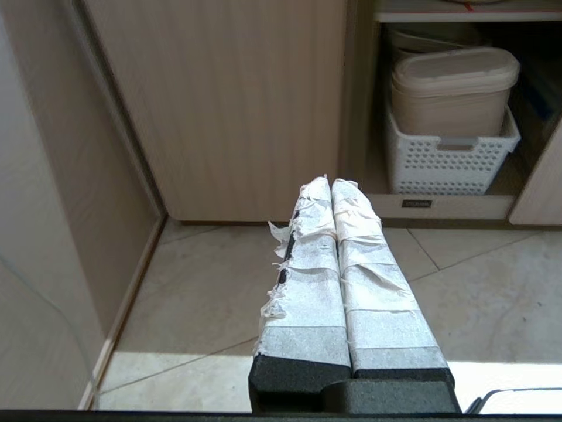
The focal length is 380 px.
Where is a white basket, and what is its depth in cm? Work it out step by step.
Pixel: (439, 164)
Opposite edges: (387, 150), (510, 152)
Span in the image = sqrt((510 - 387)**2 + (152 - 150)**2) = 123 px
Real span ~ 26.2 cm
Depth = focal length * real span / span in the image = 380 * 26.2 / 123 = 80.9 cm
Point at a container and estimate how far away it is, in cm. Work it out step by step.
Pixel: (452, 85)
Opposite edges: (391, 92), (509, 92)
Span in the image = 509 - 391 = 118 px
Real span ~ 22.8 cm
Depth = focal length * real span / span in the image = 380 * 22.8 / 118 = 73.4 cm
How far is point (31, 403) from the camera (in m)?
0.563
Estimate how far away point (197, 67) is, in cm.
67.0
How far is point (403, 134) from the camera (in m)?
0.807
